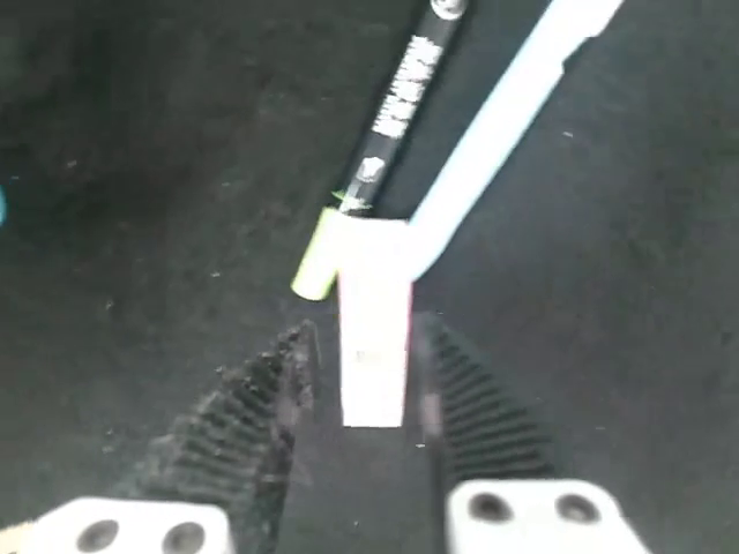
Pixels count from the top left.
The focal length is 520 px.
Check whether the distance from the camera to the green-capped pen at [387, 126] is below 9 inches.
Yes

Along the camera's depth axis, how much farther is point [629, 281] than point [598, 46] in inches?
0.9 inches

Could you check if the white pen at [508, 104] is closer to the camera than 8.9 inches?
Yes

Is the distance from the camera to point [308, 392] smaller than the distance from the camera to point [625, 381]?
Yes

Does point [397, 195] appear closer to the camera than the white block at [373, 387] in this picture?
No

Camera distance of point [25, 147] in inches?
5.4 inches

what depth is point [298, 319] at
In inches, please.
6.2 inches

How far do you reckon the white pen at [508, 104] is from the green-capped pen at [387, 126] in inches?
1.3 inches

